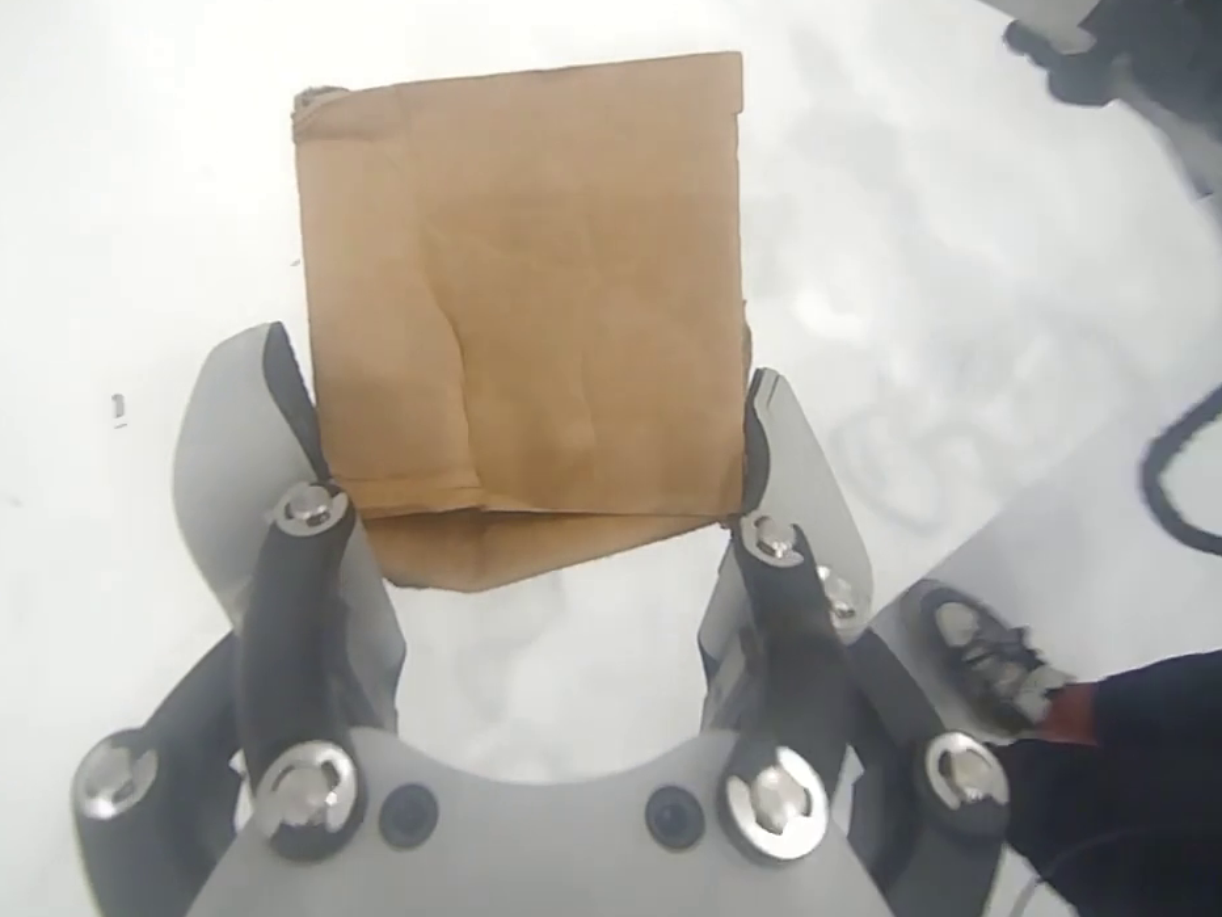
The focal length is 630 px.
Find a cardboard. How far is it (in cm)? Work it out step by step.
Pixel: (523, 259)
Endpoints: (515, 74), (555, 568)
Size in pixels = √((555 − 515)² + (568 − 74)²) = 496 px
True size ≈ 8.7 cm
Distance from the camera = focal length × true size / size in pixels = 630 × 8.7 / 496 = 11.1 cm
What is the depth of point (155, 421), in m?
0.212
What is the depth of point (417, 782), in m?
0.061
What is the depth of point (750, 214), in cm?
26.9
